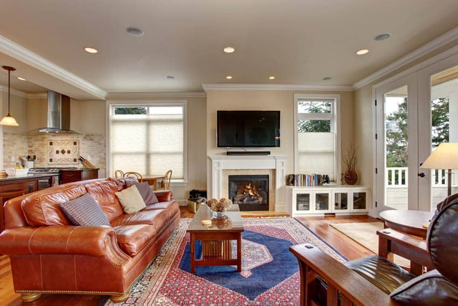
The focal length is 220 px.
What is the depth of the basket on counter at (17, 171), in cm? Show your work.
Opposite edges: (5, 171), (28, 171)
True size ≈ 33.7 cm
Apparent size = 28 − 5 = 23 px
Distance from the camera = focal length × true size / apparent size = 220 × 33.7 / 23 = 322.3 cm
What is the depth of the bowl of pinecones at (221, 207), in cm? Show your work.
Opposite edges: (206, 203), (232, 203)
True size ≈ 30.4 cm
Apparent size = 232 − 206 = 26 px
Distance from the camera = focal length × true size / apparent size = 220 × 30.4 / 26 = 257.2 cm
